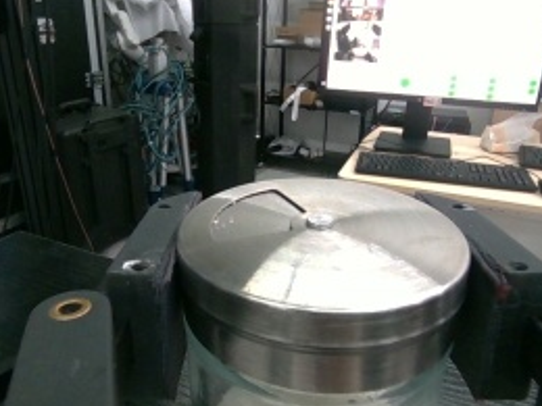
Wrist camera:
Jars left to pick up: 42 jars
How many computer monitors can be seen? Just one
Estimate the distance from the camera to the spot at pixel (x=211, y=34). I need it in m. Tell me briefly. Maybe 2.19 m.
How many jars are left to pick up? 42 jars
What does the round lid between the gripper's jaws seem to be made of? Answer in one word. Metal
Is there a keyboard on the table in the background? Yes, there is
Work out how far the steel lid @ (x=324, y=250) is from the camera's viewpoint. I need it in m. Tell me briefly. About 0.08 m from the camera.
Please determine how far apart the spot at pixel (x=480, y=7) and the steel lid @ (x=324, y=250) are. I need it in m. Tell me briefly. Approximately 1.32 m.
